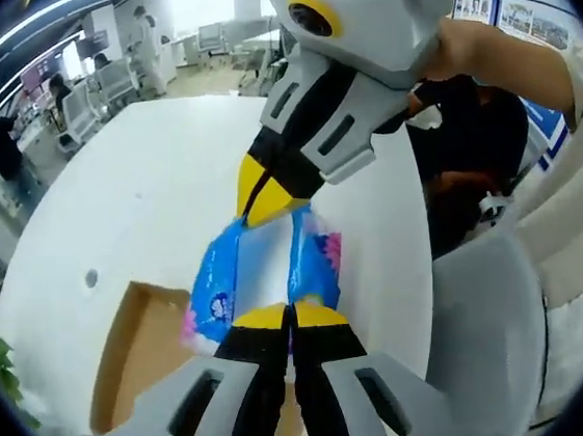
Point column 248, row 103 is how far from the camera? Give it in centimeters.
Roughly 63.0 cm from the viewpoint.
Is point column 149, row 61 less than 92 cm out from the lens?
no
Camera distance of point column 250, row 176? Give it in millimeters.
The depth is 139 mm.
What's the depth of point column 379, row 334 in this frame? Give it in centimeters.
Point column 379, row 334 sits about 25.9 cm away.
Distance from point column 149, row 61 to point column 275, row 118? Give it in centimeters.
My estimate is 358.4 cm.
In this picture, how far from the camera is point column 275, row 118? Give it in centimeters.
12.7 cm.
